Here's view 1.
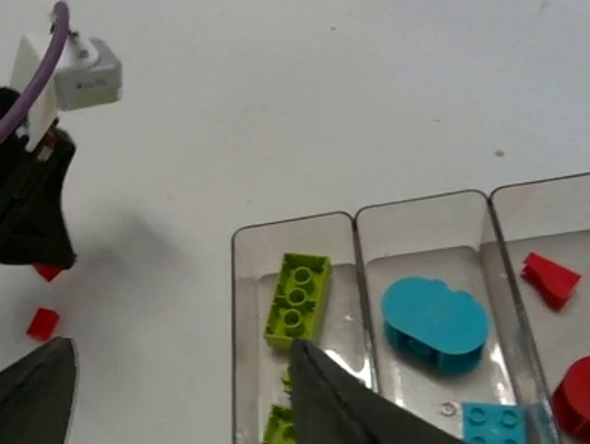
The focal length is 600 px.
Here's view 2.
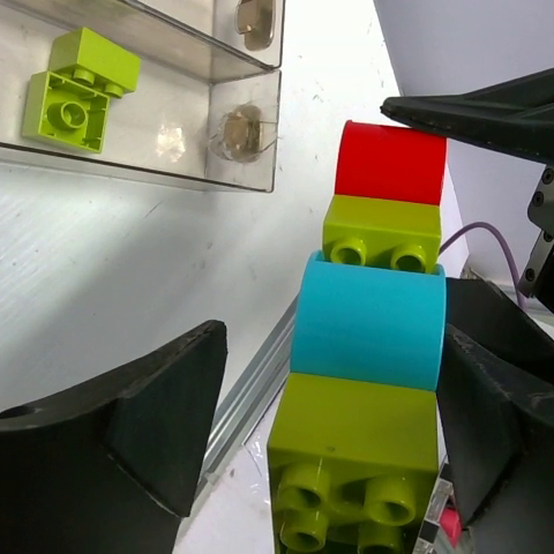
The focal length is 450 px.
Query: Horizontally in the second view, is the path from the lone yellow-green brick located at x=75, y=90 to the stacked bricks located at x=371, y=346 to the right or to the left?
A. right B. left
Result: A
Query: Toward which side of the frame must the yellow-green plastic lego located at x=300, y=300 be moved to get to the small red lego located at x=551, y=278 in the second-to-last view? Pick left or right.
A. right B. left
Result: A
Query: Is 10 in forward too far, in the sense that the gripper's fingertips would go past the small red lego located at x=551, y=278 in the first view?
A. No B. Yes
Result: B
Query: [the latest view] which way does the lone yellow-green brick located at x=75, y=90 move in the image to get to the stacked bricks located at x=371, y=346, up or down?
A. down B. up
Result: A
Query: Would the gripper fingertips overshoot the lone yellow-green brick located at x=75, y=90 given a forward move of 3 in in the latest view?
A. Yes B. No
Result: B
